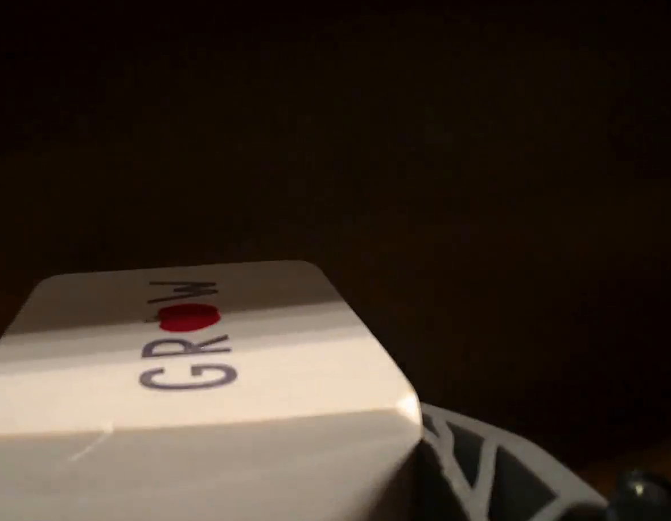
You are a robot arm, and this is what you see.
**Question:** how much further is pixel (496, 358) than pixel (167, 81) from the cam
a. 5 cm b. 19 cm c. 10 cm
**Answer:** c

**Question:** Depth of pixel (530, 393) from the viewer?
a. 25 cm b. 66 cm c. 40 cm d. 108 cm
**Answer:** c

**Question:** Please give distance of pixel (178, 391) from pixel (167, 81).
a. 7 cm b. 13 cm c. 25 cm d. 47 cm
**Answer:** c

**Question:** How much farther away does pixel (478, 111) sit than pixel (178, 391)?
a. 12 cm b. 58 cm c. 26 cm d. 6 cm
**Answer:** c

